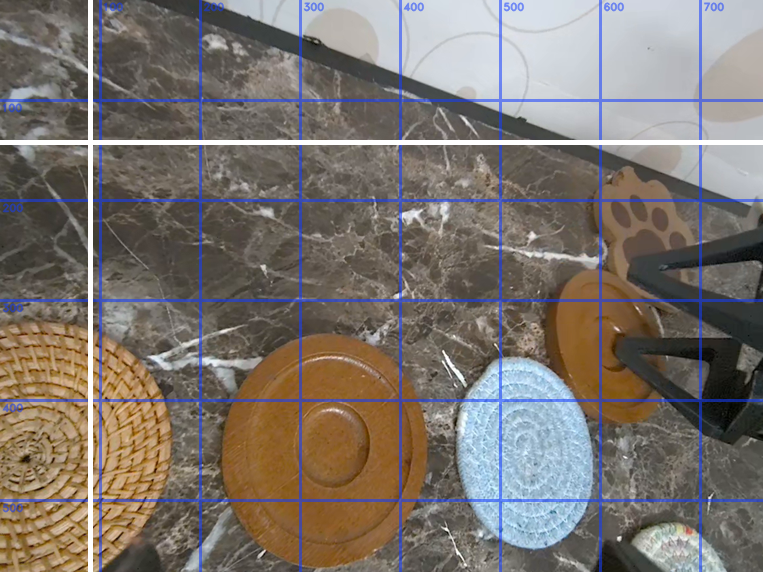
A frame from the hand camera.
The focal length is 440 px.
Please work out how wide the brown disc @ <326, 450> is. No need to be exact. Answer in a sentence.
The width across the brown disc @ <326, 450> works out to 0.11 m.
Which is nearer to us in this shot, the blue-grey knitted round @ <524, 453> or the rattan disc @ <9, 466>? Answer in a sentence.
Between the blue-grey knitted round @ <524, 453> and the rattan disc @ <9, 466>, the one that comes first in depth is the rattan disc.
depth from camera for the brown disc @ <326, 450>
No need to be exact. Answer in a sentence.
From the viewpoint of this photo, the brown disc @ <326, 450> is 0.23 m away.
